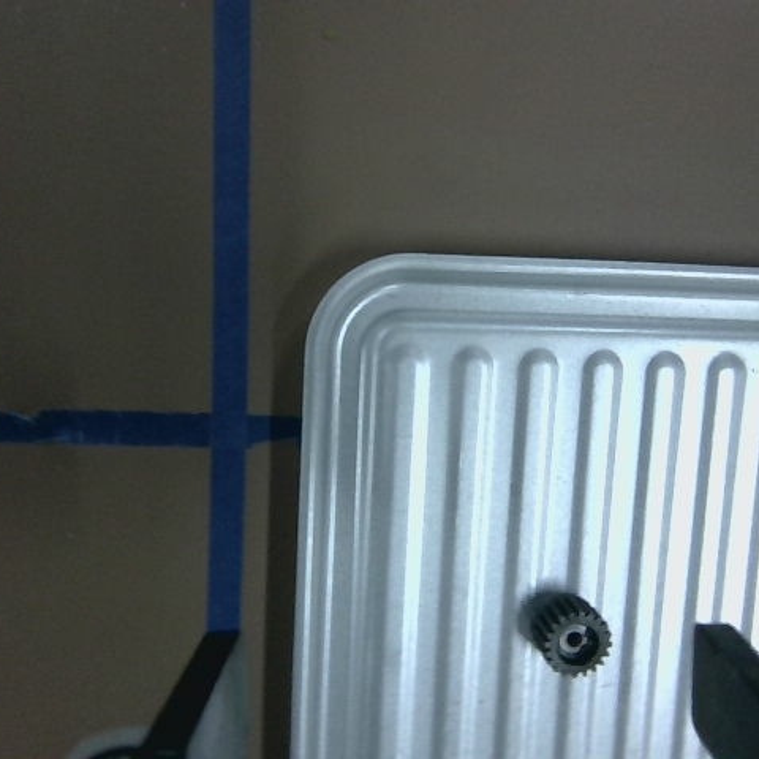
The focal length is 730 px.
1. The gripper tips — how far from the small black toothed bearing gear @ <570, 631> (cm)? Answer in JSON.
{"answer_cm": 7.3}
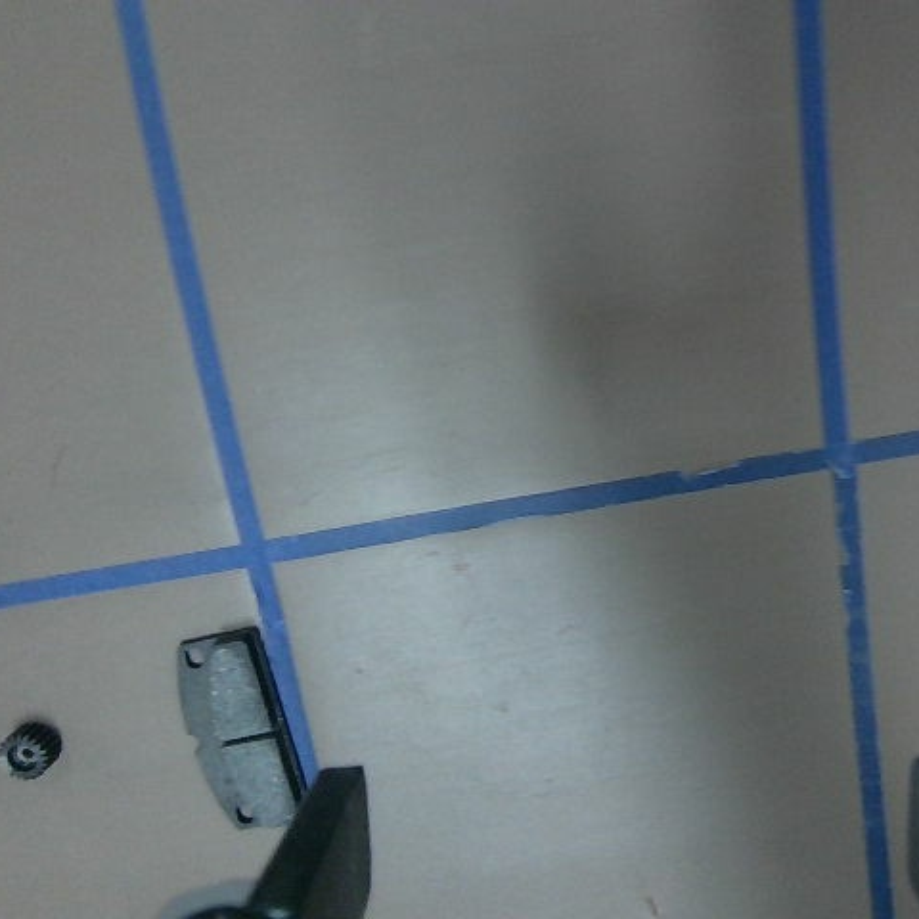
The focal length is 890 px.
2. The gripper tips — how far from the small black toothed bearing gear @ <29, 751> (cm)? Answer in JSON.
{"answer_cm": 34.3}
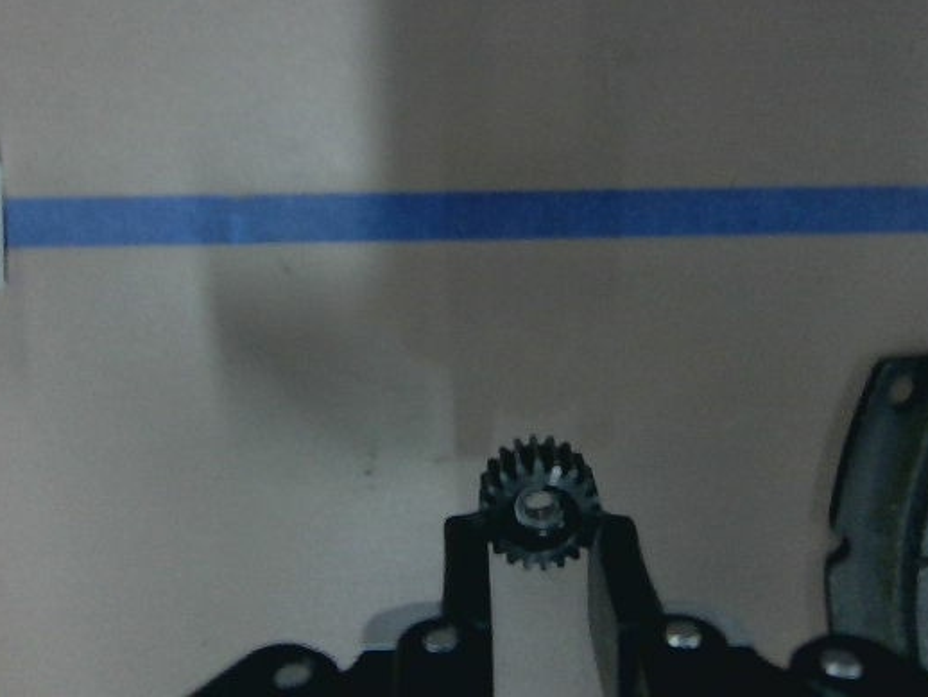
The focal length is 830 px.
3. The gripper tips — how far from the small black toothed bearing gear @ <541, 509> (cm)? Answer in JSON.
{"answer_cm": 1.5}
